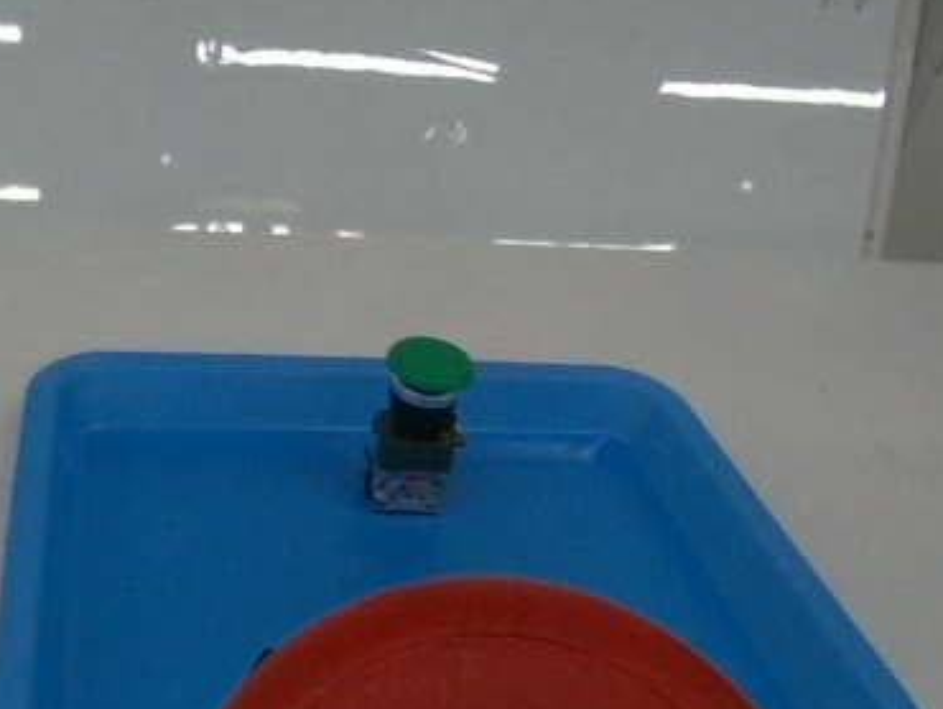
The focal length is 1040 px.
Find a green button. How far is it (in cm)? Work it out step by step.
Location: (434, 368)
Edge pixels: (388, 365), (472, 365)
Size in pixels = 472 − 388 = 84 px
Real size ≈ 3.6 cm
Depth = focal length × real size ÷ size in pixels = 1040 × 3.6 ÷ 84 = 44.6 cm
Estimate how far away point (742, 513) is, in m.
0.463
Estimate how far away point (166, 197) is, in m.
0.687
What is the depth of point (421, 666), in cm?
7.2
